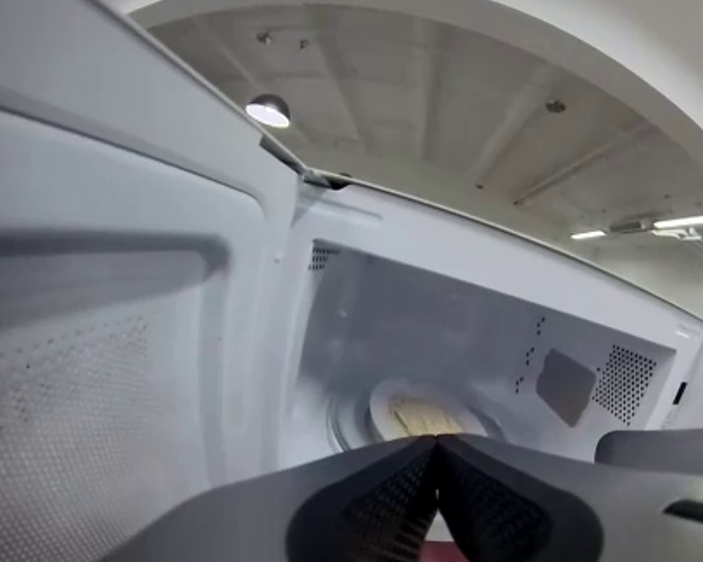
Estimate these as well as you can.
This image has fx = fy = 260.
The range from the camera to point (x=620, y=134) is 1.7m.
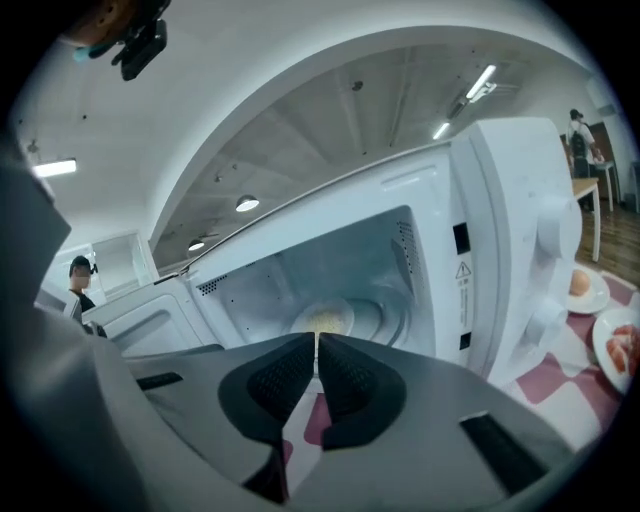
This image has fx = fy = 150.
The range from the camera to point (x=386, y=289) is 0.3m.
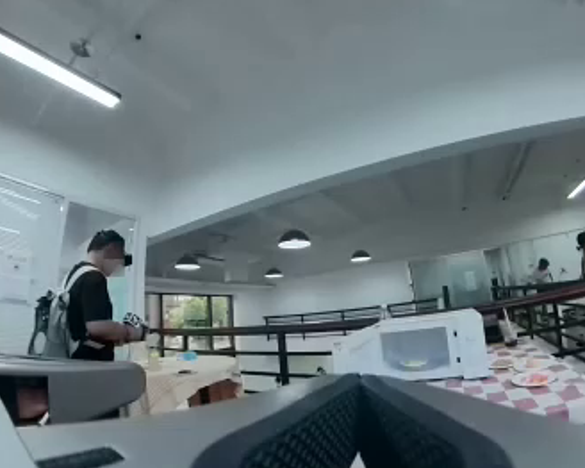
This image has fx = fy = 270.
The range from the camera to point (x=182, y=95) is 2.9m.
